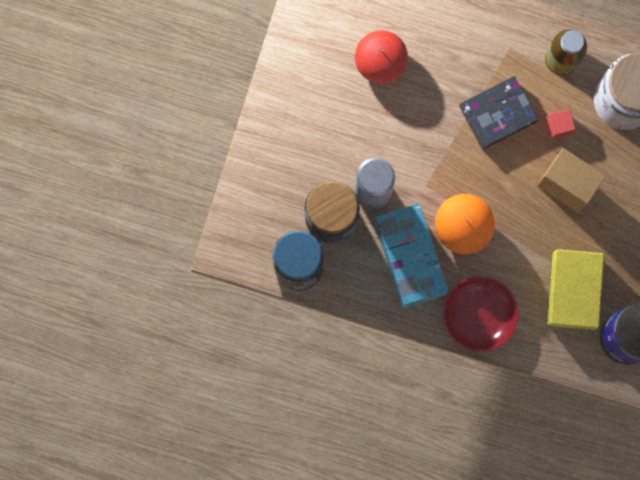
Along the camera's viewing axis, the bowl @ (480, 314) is 2.7 metres out.
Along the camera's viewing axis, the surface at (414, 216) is 2.6 metres out.
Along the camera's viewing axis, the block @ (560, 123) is 2.7 metres out.
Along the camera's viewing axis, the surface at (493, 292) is 2.7 metres out.
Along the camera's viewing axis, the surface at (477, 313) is 2.7 metres out.
